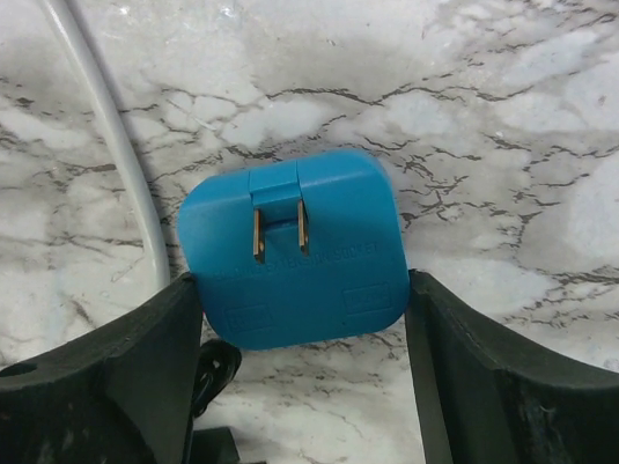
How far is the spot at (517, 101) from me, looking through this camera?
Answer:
14.4 cm
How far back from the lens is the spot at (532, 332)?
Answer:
17.0 cm
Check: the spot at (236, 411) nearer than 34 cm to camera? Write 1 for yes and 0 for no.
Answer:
1
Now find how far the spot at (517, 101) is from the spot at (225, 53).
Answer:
9.6 cm
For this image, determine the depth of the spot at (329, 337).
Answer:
14.1 cm
